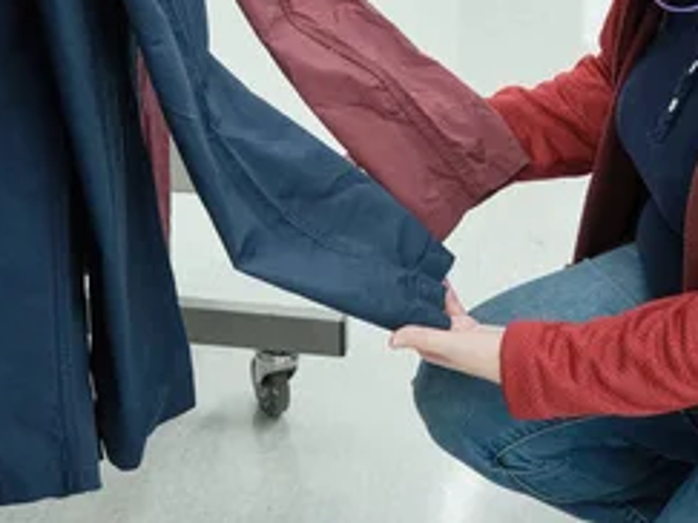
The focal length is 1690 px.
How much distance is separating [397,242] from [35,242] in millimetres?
322

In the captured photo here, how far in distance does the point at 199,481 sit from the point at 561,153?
65 centimetres

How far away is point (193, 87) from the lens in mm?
1245

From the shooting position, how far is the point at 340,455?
2084mm

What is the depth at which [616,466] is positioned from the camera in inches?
66.4

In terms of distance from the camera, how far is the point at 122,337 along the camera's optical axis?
1307mm

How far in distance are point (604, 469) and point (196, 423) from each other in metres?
0.63

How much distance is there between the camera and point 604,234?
177 cm

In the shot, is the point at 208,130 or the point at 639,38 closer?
the point at 208,130

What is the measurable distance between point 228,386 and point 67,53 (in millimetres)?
1097

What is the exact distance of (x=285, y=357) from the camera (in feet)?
6.87

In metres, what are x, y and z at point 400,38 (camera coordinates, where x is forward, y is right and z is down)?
(1.45, 0.04, -0.19)

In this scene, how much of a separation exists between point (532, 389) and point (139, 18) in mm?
487

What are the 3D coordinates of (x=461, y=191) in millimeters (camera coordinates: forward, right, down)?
(1545, 103, -65)

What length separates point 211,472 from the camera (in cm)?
205

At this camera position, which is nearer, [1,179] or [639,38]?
[1,179]

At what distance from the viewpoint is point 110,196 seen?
1230mm

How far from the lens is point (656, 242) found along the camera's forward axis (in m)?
1.63

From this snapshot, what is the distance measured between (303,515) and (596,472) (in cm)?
44

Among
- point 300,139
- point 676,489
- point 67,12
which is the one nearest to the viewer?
point 67,12

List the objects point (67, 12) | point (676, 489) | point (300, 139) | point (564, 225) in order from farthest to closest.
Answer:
1. point (564, 225)
2. point (676, 489)
3. point (300, 139)
4. point (67, 12)

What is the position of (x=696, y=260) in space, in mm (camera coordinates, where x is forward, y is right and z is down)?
(1443, 300, -1)
